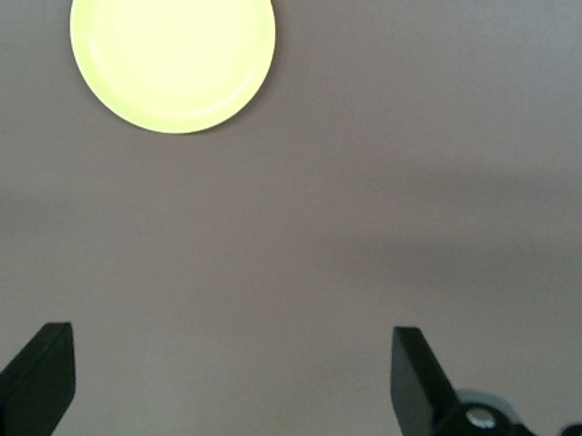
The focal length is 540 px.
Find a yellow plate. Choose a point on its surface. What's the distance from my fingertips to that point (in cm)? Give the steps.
Where the fingertips would meet: at (238, 340), depth: about 16.4 cm
Yellow plate: at (173, 14), depth: about 49.8 cm
Ahead = object depth - fingertip depth = 49.8 - 16.4 = 33.4 cm
Right of the fingertips: about -8.2 cm
Down from the fingertips: about -17.8 cm
Straight-line distance = sqrt(ahead^2 + right^2 + down^2) = sqrt(33.4^2 + (-8.2)^2 + (-17.8)^2) = 38.7 cm
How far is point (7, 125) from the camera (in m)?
0.521
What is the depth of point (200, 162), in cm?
53.3
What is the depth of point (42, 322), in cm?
56.5
